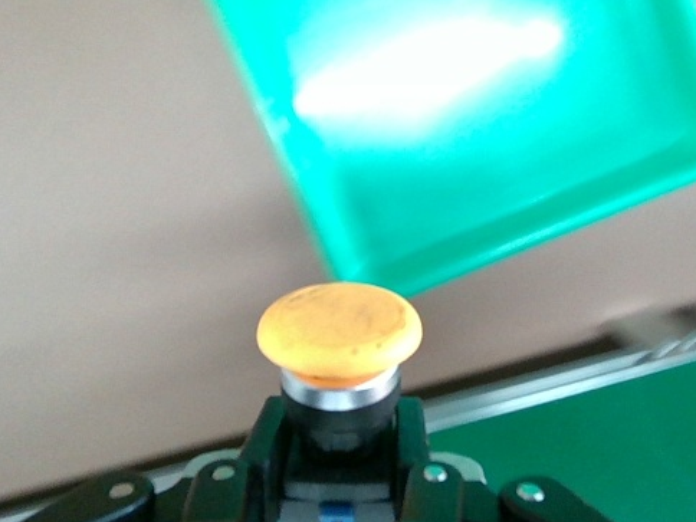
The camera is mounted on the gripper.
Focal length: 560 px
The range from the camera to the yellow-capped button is 13.5cm.
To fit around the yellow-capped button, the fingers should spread 4.0cm.
